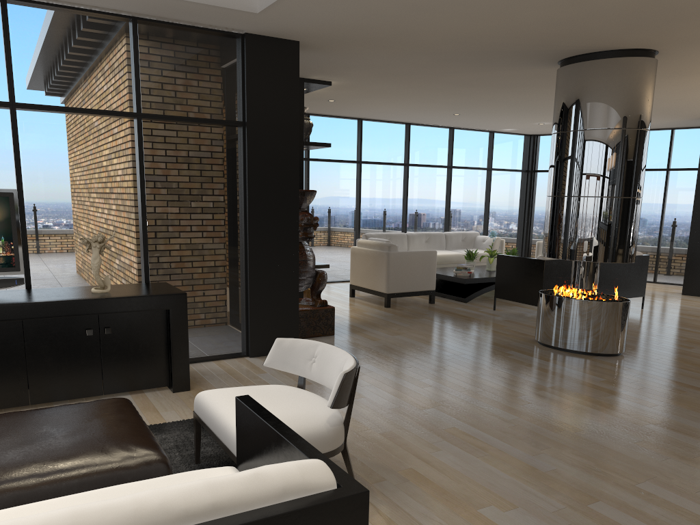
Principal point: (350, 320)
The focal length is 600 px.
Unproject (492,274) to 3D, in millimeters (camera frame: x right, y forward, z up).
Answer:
(2131, 9023, 686)

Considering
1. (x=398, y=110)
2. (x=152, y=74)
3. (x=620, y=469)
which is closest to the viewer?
(x=620, y=469)

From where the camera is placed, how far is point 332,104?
866 centimetres

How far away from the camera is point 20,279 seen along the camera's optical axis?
4.08 meters

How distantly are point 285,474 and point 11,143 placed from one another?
158 inches

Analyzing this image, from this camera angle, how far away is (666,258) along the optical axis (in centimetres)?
1095

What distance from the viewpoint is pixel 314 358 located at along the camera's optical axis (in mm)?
3226

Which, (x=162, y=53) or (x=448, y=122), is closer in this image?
(x=162, y=53)

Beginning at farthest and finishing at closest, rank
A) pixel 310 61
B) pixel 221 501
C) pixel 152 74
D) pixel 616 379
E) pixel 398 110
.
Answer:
pixel 398 110, pixel 310 61, pixel 616 379, pixel 152 74, pixel 221 501

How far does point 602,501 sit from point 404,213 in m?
8.43

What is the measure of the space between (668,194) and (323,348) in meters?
9.87

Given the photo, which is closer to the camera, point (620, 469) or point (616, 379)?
point (620, 469)

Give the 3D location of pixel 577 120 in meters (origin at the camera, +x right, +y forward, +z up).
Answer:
(2.08, 5.51, 1.82)

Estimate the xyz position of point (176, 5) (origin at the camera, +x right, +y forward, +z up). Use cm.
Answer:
(-122, 423, 221)

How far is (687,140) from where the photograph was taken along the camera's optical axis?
1048 centimetres

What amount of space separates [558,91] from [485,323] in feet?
8.76

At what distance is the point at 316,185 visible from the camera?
391 inches

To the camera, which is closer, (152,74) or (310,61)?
(152,74)

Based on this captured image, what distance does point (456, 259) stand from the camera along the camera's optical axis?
10.5 metres

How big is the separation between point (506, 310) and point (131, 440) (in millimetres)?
6441

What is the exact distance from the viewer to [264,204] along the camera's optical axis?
5.25m

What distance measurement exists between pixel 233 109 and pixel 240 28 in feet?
2.04

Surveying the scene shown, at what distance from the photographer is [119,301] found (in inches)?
163
